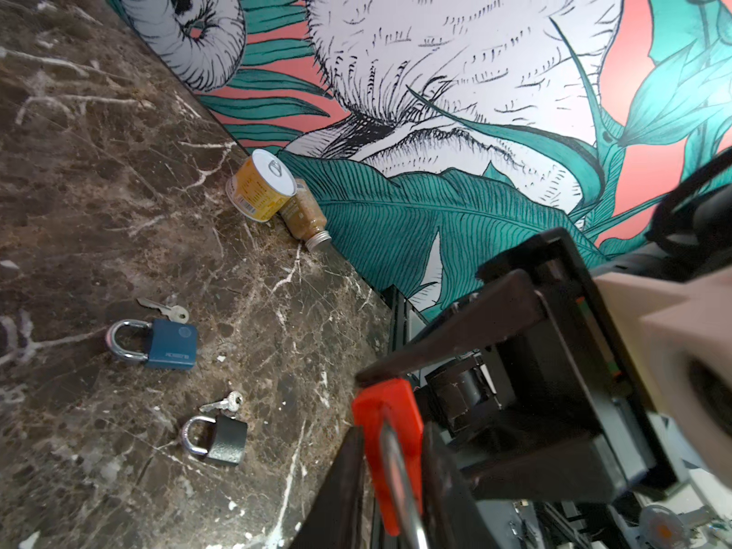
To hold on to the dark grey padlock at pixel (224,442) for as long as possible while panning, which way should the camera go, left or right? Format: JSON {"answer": "left"}
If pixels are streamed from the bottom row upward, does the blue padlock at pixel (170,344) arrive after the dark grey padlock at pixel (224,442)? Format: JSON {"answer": "yes"}
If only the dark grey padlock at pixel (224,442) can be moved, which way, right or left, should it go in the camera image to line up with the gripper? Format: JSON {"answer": "right"}
